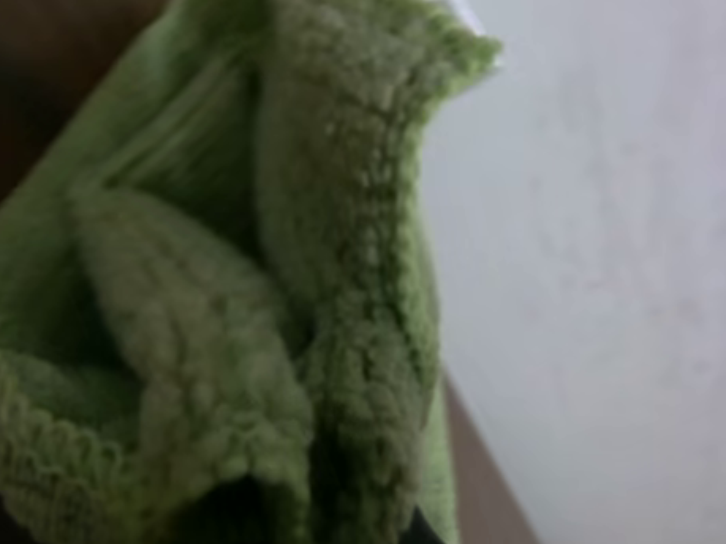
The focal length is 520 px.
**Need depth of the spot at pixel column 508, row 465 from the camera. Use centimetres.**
It's roughly 45.5 centimetres from the lens.

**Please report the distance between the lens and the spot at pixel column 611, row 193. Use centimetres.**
Maybe 22.1 centimetres.

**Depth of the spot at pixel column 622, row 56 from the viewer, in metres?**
It's roughly 0.178 metres from the lens.

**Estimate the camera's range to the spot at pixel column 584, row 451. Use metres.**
About 0.410 metres.

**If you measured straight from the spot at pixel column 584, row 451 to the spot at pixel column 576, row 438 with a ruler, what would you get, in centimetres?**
The distance is about 2.2 centimetres.

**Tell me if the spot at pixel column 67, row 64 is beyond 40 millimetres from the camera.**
yes

